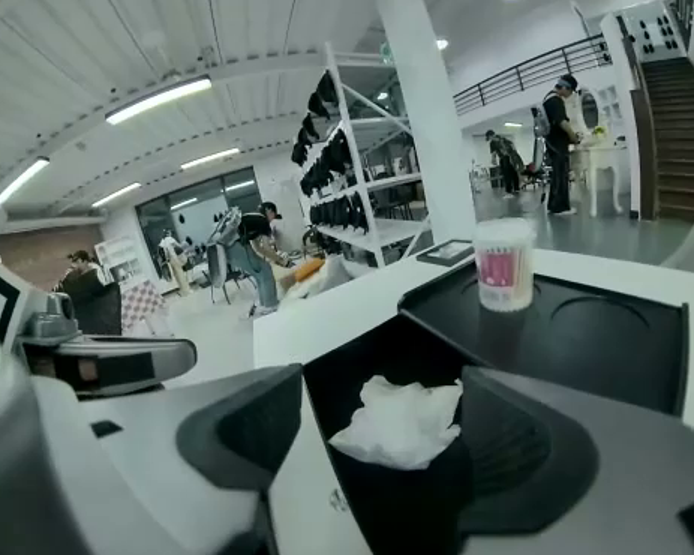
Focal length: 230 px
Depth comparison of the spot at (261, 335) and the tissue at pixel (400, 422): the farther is the spot at (261, 335).
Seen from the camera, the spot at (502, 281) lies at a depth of 7 inches.
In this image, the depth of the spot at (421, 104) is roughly 46 inches.
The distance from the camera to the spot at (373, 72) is 52 inches.
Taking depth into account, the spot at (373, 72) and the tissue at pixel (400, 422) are 79 inches apart.
